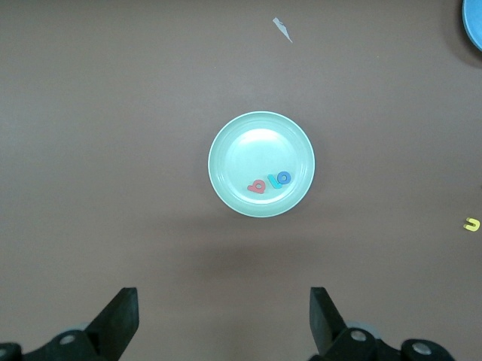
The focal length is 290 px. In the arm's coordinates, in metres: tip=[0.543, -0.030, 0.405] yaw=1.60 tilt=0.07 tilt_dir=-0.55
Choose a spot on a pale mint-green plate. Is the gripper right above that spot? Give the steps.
Pale mint-green plate: at (261, 152)
Going straight down, the gripper lands at: (246, 184)
Offset right in the picture ~ 0.030 m
Offset up in the picture ~ 0.062 m
Picture right, in the arm's axes = (cos(yaw), sin(yaw)) = (cos(1.60), sin(1.60)) = (-0.029, 1.000)
Picture up, in the arm's axes = (-sin(yaw), cos(yaw)) = (-1.000, -0.029)
Move = offset right * picture right + offset up * picture up = 0.030 * (-0.029, 1.000) + 0.062 * (-1.000, -0.029) = (-0.063, 0.028) m
Goal = tip + move = (0.543, -0.030) + (-0.063, 0.028) = (0.480, -0.002) m
Distance to move = sqrt((-0.063)**2 + 0.028**2) = 0.069 m
Lined up (within 0.02 m)? 0.069 >= 0.02, so no
